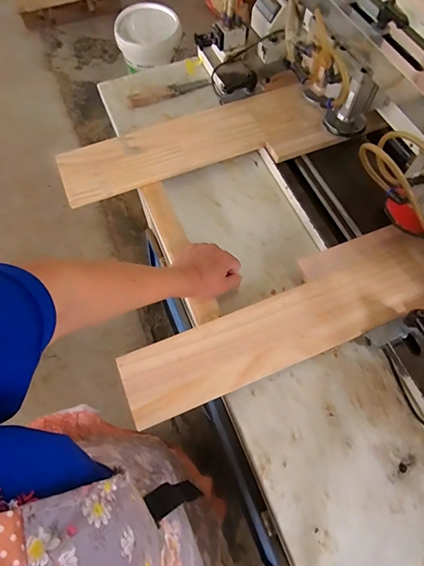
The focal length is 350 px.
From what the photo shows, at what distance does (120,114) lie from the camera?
740 millimetres

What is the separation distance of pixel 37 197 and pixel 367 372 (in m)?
1.745

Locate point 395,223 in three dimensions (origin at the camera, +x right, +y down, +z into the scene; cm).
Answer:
(29.8, -9.6, 57.7)

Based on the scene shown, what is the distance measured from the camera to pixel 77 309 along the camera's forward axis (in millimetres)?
336

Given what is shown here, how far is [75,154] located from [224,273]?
1.168 feet

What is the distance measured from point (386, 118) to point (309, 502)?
64.1cm

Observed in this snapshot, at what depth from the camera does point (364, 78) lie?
54.9 cm

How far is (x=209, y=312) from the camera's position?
537 mm

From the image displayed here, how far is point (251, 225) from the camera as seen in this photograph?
628mm

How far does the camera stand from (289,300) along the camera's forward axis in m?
0.528

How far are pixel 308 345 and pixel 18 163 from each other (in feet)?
5.705

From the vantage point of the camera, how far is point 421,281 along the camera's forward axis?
54.3 centimetres

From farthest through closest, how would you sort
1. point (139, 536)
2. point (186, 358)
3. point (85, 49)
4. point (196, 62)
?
point (85, 49)
point (196, 62)
point (186, 358)
point (139, 536)

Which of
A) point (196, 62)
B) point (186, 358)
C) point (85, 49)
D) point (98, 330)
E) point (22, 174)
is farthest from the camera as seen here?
point (85, 49)

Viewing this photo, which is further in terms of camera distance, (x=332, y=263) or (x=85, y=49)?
(x=85, y=49)

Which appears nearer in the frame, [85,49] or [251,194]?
[251,194]

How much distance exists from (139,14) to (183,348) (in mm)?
1670

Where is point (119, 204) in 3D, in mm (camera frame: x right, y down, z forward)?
(-405, -345, 1555)

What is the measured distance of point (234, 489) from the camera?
1.122 meters

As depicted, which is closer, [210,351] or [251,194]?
[210,351]

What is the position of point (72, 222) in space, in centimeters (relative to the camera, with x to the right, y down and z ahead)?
(-61.1, -26.3, 155.0)

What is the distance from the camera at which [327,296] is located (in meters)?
0.525

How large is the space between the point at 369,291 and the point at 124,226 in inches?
50.39
